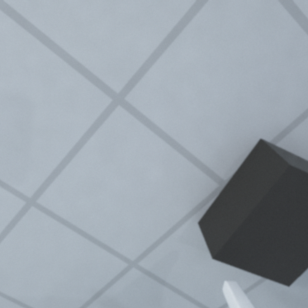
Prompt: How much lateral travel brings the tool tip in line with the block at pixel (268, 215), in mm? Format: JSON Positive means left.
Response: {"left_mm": -57}

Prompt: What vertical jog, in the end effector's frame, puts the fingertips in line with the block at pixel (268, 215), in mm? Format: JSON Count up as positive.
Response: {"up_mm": 24}

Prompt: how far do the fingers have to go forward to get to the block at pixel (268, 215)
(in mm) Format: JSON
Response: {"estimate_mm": 8}

